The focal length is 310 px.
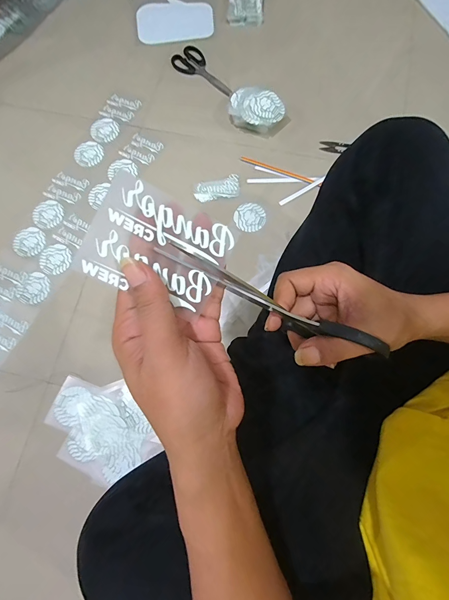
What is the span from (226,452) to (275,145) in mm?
686

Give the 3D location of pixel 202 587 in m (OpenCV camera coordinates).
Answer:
(-0.016, 0.214, 0.233)

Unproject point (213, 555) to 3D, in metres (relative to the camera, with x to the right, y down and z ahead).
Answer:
(-0.008, 0.183, 0.223)

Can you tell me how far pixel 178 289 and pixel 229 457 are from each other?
0.419 feet

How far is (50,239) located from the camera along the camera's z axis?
66.3 centimetres

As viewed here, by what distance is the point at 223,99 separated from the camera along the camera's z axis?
0.74 meters

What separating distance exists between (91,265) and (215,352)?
0.11m

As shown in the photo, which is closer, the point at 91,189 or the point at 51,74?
the point at 91,189

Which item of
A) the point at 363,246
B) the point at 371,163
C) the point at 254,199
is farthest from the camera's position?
the point at 254,199

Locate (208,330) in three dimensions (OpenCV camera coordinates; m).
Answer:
(-0.012, 0.024, 0.241)

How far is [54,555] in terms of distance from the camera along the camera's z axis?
513mm

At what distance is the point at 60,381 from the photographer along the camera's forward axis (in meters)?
0.59

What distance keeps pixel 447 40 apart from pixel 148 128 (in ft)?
2.54

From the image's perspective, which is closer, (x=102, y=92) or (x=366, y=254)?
(x=366, y=254)

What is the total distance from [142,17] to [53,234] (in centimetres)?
63.2

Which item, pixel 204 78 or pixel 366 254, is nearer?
pixel 366 254

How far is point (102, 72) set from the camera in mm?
765

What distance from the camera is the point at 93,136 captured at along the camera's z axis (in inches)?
28.78

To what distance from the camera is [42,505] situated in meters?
0.54

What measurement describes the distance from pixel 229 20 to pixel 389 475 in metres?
1.03

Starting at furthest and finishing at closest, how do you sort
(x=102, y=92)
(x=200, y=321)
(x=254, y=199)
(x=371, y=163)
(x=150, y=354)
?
(x=102, y=92), (x=254, y=199), (x=371, y=163), (x=200, y=321), (x=150, y=354)

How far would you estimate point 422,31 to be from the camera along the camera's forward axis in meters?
0.78

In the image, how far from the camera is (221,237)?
8.91 inches
